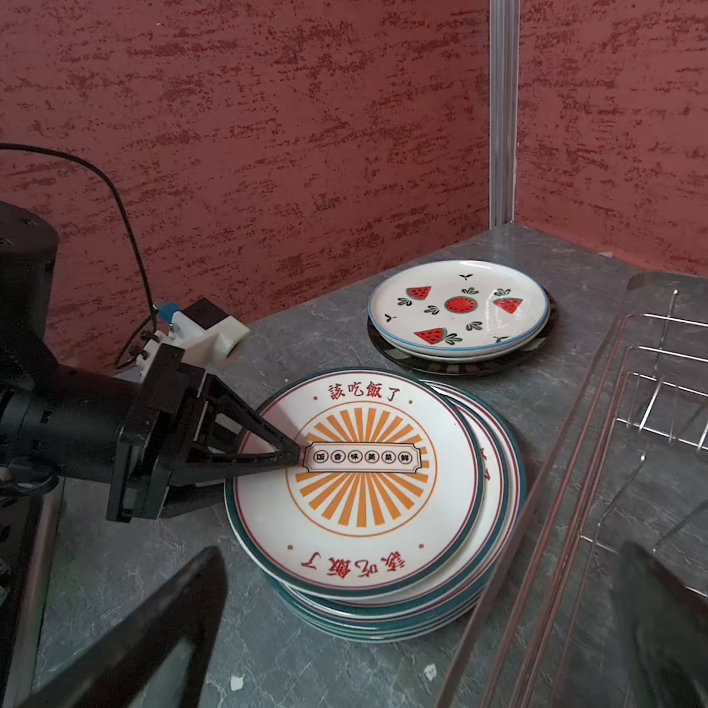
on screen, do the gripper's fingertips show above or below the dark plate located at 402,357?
Below
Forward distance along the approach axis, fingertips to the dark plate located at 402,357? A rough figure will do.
309 millimeters
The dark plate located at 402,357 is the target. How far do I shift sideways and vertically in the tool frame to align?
Left 7 millimeters / down 114 millimeters
